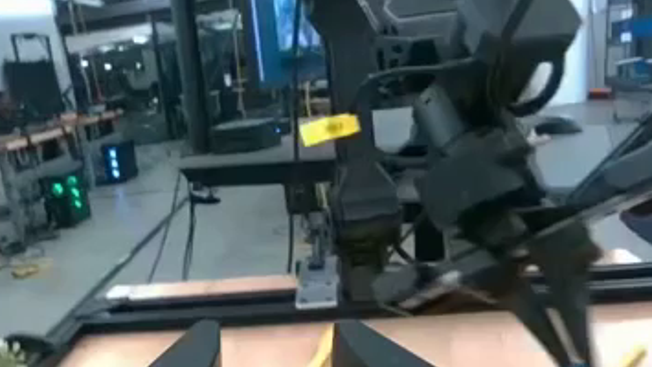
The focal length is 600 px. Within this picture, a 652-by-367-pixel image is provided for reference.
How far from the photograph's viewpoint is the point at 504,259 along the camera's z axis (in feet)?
1.20

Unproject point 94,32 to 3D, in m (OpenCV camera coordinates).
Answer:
(-2.102, -1.381, 5.281)

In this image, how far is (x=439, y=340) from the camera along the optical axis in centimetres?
65.5

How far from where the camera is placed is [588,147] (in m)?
1.25

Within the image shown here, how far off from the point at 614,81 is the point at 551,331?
5532 mm

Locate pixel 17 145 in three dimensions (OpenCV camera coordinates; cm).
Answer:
(-243.9, -31.5, 443.2)

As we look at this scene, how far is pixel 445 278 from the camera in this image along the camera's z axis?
0.38 meters

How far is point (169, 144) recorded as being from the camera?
555.4cm

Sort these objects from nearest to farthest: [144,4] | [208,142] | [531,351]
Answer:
[531,351] → [208,142] → [144,4]

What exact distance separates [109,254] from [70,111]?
1.98 metres

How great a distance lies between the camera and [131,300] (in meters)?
0.80

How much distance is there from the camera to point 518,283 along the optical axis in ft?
1.20

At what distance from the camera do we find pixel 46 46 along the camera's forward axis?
5.18 meters

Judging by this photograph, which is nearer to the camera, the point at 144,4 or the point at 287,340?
the point at 287,340

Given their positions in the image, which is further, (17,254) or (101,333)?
(17,254)

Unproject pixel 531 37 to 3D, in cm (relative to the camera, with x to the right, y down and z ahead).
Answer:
(10.7, -7.7, 35.0)

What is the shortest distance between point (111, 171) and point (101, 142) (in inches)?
11.10

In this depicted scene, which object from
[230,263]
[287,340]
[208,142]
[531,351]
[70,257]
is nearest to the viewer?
[531,351]

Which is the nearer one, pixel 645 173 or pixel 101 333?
pixel 645 173

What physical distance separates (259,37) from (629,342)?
2.535ft

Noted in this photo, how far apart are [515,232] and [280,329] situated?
0.41 metres

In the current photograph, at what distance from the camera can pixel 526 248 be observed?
0.37 metres

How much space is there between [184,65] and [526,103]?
3.108 ft
